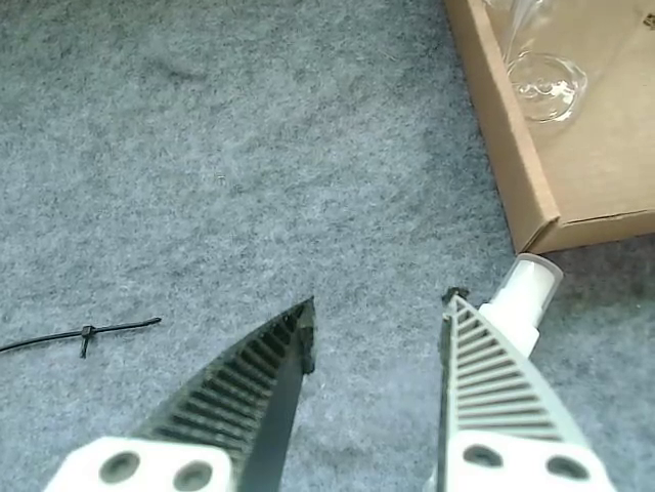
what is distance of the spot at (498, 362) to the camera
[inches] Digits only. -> 4.0
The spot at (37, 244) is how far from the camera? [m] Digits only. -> 0.225
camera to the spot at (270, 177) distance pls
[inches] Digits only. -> 8.3
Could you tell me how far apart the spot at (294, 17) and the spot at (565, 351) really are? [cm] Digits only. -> 19.7
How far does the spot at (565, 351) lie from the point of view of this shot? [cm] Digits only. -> 17.1
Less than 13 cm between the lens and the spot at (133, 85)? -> Nope.
